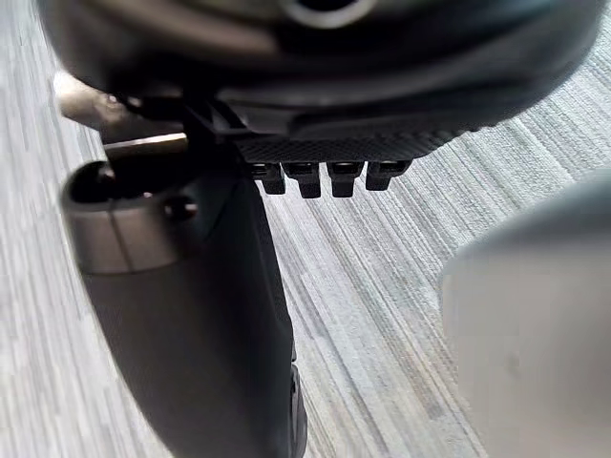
Question: Say whether point 161,279 sits closer to the lens than point 428,286 does.
(A) Yes (B) No
Answer: (A)

Question: Depth to point 489,216, please.
(A) 0.320 metres (B) 0.937 metres (C) 0.548 metres
Answer: (C)

Question: How far does the camera sit from point 487,139?
(A) 0.372 metres (B) 0.566 metres
Answer: (B)

Question: I want to know how far point 315,258 is from the camera.
(A) 0.650 metres (B) 0.264 metres (C) 0.414 metres
Answer: (A)

Question: How far apart, point to point, are point 161,279 and point 489,216?
(A) 1.122 metres (B) 2.027 metres (C) 0.344 metres (D) 0.621 metres
Answer: (D)

Question: How long would a straight line from point 393,438 to point 487,139 be?
(A) 0.977 metres (B) 0.599 metres
Answer: (B)

